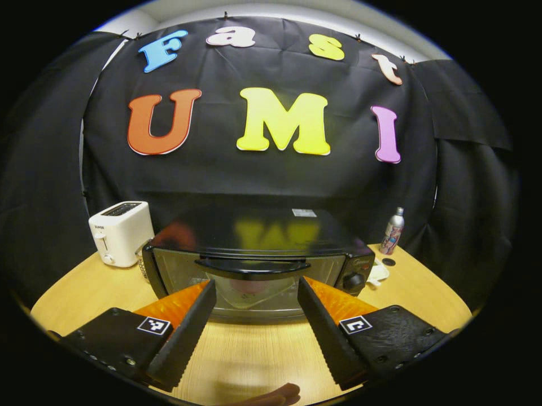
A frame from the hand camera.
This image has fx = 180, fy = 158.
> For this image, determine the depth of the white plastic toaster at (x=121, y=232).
32.5 cm or so.
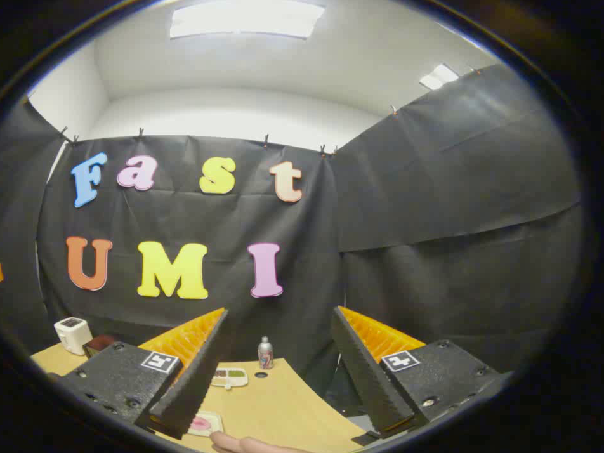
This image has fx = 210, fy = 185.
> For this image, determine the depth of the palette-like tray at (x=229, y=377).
56.6 cm or so.
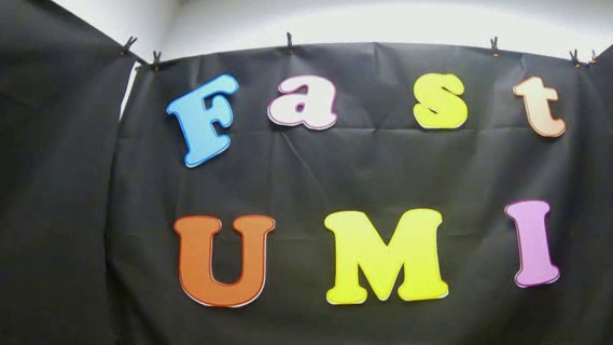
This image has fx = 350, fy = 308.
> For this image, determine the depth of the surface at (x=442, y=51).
115.8 cm or so.
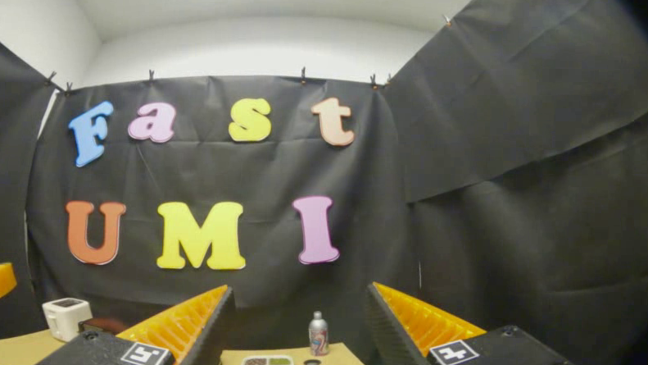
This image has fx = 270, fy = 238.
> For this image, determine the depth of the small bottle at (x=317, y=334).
73.7 cm or so.
